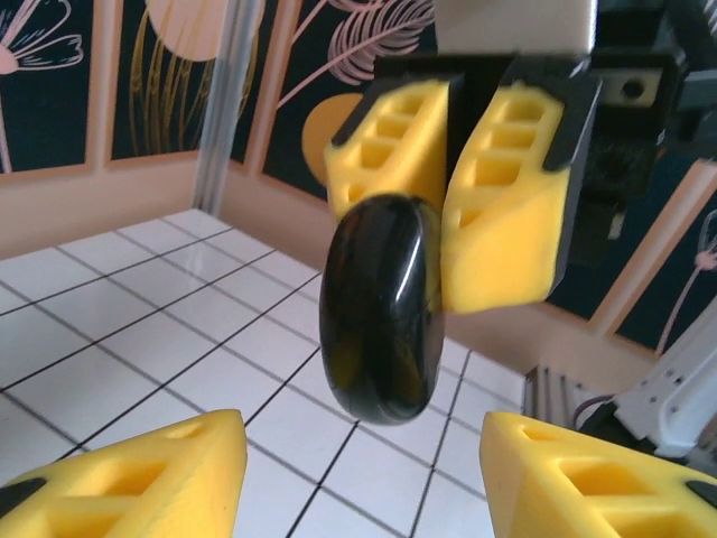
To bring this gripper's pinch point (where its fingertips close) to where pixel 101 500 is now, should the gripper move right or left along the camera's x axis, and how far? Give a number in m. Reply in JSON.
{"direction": "left", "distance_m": 0.036}

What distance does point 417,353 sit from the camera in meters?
0.08

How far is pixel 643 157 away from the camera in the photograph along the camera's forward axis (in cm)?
13.5

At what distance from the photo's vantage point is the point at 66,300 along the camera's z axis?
0.55m

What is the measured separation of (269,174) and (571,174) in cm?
82.1

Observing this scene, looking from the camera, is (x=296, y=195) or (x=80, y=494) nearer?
(x=80, y=494)

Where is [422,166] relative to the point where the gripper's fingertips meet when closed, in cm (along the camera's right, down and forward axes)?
(1.7, -6.3, 3.0)

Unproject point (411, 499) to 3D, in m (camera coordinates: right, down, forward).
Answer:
(0.058, 0.237, 0.459)

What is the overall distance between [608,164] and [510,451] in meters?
0.11

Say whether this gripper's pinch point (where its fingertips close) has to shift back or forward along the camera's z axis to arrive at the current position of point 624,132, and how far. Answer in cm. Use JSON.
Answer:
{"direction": "forward", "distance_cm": 4.7}

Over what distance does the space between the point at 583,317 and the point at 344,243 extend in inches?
30.28

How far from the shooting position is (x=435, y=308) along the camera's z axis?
0.284ft

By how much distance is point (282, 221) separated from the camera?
35.11 inches

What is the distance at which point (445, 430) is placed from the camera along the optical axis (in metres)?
0.56

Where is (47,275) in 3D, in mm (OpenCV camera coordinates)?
(-406, 5, 577)

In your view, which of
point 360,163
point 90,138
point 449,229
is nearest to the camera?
point 449,229

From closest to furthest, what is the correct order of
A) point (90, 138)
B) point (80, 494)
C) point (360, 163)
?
point (80, 494), point (360, 163), point (90, 138)

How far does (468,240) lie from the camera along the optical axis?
0.303 ft

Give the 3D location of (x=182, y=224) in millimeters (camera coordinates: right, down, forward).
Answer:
(-322, -87, 818)

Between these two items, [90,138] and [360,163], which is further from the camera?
[90,138]

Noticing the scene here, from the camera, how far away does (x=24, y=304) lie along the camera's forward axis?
1.701 feet

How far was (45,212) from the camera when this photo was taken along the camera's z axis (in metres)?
0.62

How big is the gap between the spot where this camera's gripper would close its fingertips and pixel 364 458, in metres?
0.43

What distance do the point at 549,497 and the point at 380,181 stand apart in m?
0.08

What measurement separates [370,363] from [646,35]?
205 mm

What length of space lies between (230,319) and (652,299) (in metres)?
0.65
